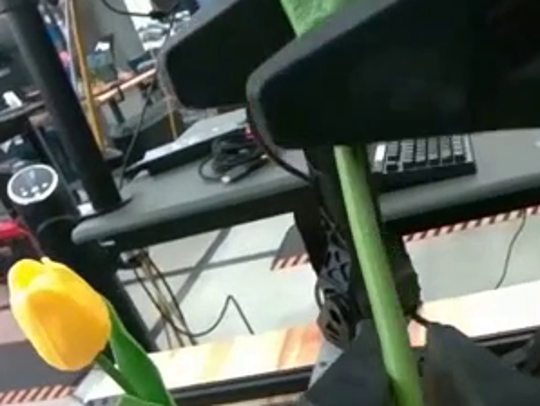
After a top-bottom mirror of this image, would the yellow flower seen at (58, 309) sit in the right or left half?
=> Left.
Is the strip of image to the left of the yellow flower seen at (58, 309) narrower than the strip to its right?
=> Yes.
